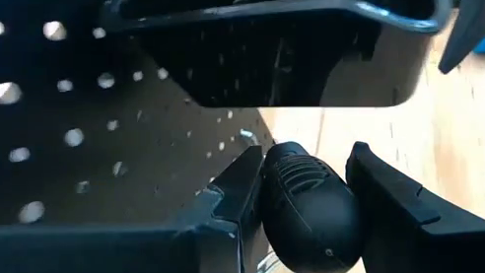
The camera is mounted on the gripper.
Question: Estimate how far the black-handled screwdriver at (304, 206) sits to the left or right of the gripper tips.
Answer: 0.005 meters left

